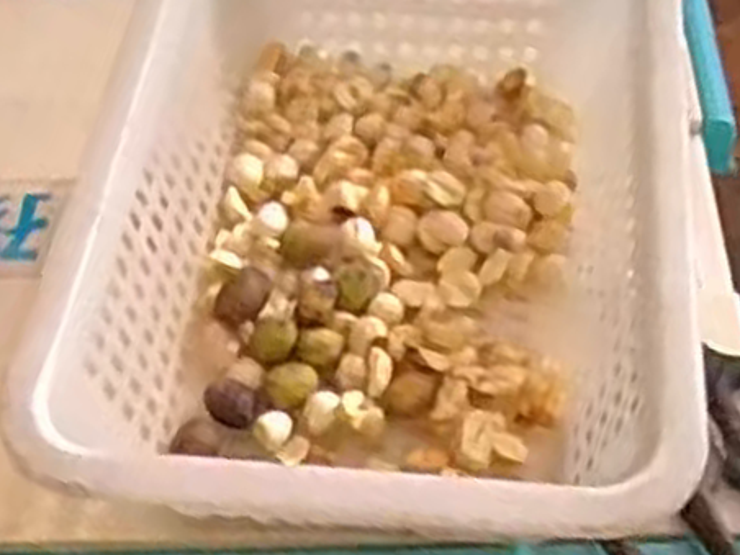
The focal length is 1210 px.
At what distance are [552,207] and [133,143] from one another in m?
0.159

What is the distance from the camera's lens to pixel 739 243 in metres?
0.896

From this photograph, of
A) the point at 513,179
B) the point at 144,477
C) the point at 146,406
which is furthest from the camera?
the point at 513,179

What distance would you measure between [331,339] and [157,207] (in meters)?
0.076

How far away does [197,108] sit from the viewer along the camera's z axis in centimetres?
46.0

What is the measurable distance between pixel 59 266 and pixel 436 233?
0.152 meters

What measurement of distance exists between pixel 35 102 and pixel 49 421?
238mm

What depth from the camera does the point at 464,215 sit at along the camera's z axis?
460 mm

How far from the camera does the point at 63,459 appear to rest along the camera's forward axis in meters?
0.327

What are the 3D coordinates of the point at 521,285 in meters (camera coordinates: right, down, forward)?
(0.057, 0.003, 0.452)

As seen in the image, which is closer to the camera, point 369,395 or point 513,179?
point 369,395

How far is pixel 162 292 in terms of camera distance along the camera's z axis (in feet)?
1.367

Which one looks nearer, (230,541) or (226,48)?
(230,541)

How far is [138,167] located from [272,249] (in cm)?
6.3

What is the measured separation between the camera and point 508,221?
1.495 ft

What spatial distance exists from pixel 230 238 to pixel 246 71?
0.082 meters

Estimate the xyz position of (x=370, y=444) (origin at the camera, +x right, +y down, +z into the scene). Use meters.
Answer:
(0.000, 0.058, 0.413)

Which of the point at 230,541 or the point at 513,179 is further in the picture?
the point at 513,179

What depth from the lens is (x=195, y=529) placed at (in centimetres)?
41.0

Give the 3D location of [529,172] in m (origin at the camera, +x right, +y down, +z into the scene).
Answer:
(0.063, -0.041, 0.480)

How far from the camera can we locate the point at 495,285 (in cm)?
45.1

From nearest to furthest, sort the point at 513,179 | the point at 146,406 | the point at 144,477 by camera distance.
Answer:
the point at 144,477 < the point at 146,406 < the point at 513,179

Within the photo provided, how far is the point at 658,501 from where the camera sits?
1.039 ft
